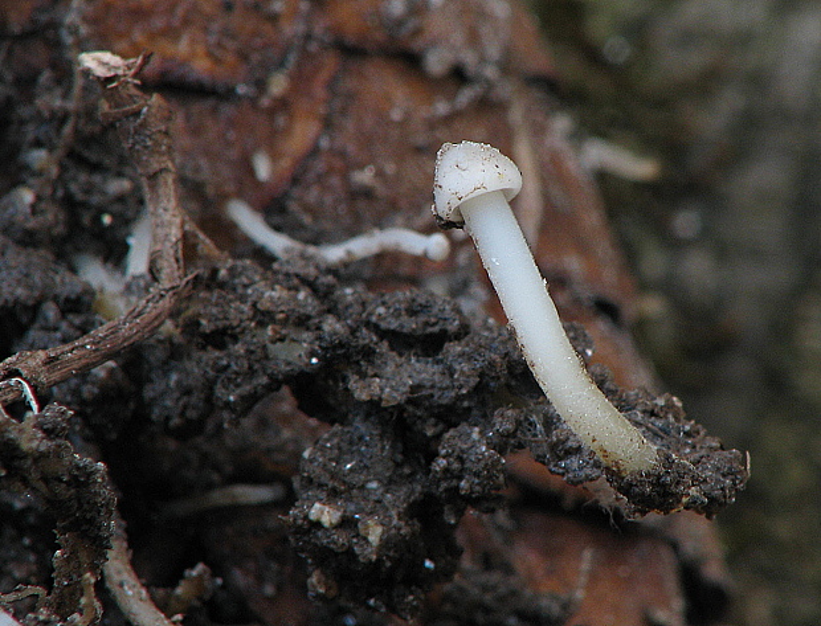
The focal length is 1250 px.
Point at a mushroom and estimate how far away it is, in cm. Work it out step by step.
Position in the image: (529, 298)
Edge pixels: (446, 144), (624, 473)
Span in pixels = √((624 − 446)² + (473 − 144)²) = 374 px
Actual span ≈ 2.1 cm
Distance from the camera = focal length × actual span ÷ span in pixels = 1250 × 2.1 ÷ 374 = 7.0 cm
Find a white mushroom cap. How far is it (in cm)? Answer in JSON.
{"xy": [470, 176], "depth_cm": 7.0}
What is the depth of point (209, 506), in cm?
8.3
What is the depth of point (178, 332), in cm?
8.0
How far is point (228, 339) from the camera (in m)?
0.08
